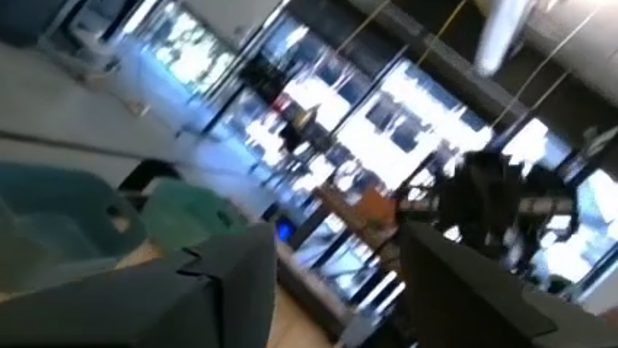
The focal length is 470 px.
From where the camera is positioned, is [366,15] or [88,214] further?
[366,15]

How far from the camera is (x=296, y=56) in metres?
4.502

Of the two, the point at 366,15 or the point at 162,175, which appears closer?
the point at 162,175

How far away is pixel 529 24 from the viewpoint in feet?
12.931

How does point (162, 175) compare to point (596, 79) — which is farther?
point (596, 79)

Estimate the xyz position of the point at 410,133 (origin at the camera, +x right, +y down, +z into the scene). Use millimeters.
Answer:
(918, -373, 4316)

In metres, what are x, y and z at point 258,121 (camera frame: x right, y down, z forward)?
(-0.493, -0.514, 4.603)

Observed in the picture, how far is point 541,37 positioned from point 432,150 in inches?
51.07

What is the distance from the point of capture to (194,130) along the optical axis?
183.44 inches

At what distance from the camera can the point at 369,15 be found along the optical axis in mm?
4373

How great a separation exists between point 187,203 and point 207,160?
353.9 centimetres

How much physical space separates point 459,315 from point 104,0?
4.692 metres

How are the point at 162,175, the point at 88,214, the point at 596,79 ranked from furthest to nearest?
the point at 596,79 → the point at 162,175 → the point at 88,214

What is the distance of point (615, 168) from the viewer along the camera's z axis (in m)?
3.950

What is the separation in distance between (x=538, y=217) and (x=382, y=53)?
160.57 inches

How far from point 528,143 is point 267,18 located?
2.645 metres

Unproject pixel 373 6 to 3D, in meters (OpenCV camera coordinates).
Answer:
(0.603, -1.565, 4.383)

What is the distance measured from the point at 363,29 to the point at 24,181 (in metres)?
4.265

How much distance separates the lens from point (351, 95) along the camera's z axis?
4.409 meters

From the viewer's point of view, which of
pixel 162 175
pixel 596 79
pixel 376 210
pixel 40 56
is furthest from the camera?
pixel 596 79

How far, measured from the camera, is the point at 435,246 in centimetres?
9.1

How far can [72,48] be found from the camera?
387.8 centimetres

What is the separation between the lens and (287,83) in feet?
14.850
